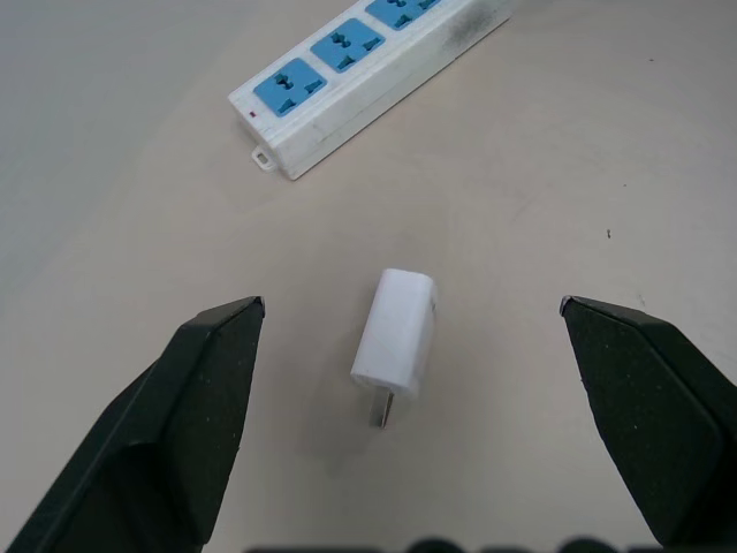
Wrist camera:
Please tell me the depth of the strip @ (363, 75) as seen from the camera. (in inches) 9.6 in
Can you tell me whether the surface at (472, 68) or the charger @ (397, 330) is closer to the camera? The charger @ (397, 330)
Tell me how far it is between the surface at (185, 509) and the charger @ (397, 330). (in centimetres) 11.2 cm
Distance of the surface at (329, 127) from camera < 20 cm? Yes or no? No
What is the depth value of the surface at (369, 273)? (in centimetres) 21.9 cm
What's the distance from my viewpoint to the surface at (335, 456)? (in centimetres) 18.4 cm
